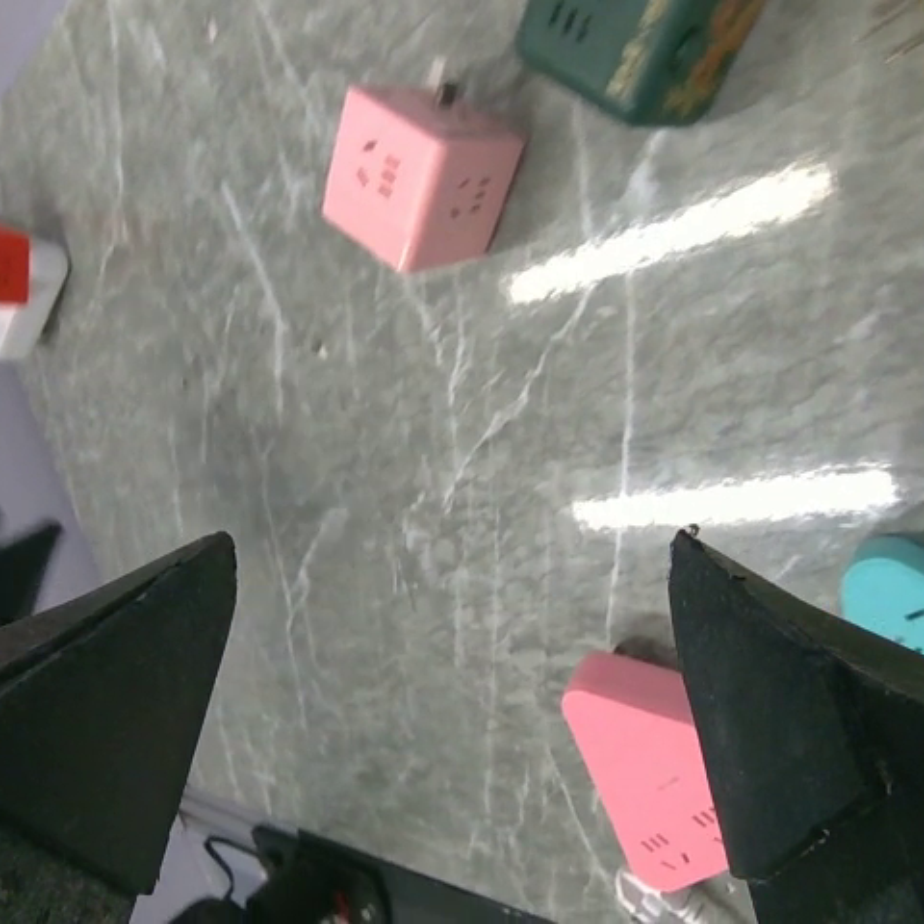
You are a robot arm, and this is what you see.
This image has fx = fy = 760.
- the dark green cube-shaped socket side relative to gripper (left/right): right
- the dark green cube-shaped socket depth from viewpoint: 23.9 cm
